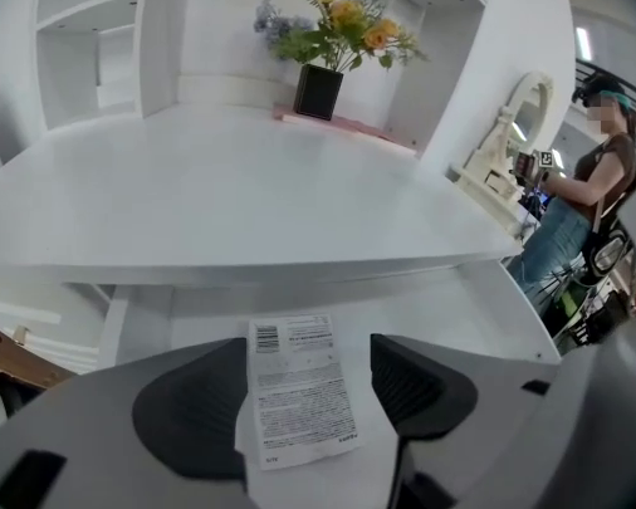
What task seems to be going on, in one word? Grasping
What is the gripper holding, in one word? Nothing
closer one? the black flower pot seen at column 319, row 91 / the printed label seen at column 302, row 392 the printed label
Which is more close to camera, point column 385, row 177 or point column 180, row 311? point column 180, row 311
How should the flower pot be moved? Grip its base, keep it upright
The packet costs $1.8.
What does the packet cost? The packet costs $1.8.
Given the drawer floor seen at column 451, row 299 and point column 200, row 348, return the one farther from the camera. the drawer floor seen at column 451, row 299
